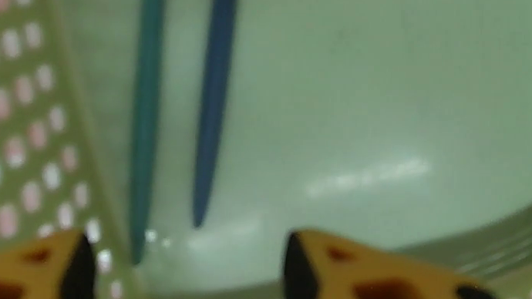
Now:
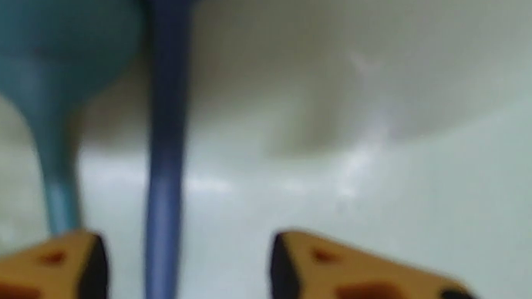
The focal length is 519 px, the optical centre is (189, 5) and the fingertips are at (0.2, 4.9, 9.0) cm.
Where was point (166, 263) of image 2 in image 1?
[218, 85]
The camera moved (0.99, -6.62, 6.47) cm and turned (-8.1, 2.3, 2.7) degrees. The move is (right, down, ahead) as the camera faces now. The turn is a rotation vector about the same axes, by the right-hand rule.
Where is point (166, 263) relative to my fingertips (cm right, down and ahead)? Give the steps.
Same point in image 1: (218, 85)
Lens distortion: too large to triangulate
Estimated depth ≈ 11.5 cm
Right of the camera ≈ -0.6 cm
Down from the camera ≈ 6.4 cm
From the fingertips = (right, down, depth) − fingertips = (-0.6, 6.4, 11.5) − (0.2, 4.9, 9.0) = (-0.8, 1.5, 2.5) cm
Between the fingers? no
